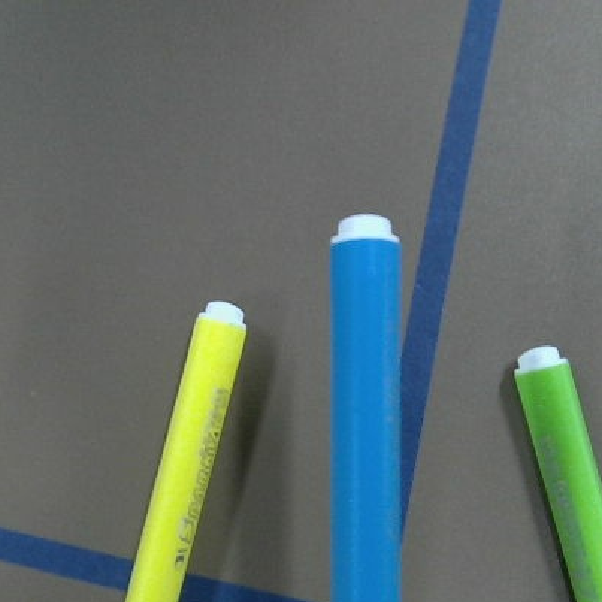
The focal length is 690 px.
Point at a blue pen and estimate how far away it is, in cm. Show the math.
Pixel: (363, 253)
Edges: (332, 465), (398, 465)
Span in the image = 398 - 332 = 66 px
True span ≈ 1.3 cm
Depth = focal length × true span / span in the image = 690 × 1.3 / 66 = 13.6 cm
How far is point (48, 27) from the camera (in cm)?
23.0
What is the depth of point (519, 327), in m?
0.212
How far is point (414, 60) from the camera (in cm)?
22.0
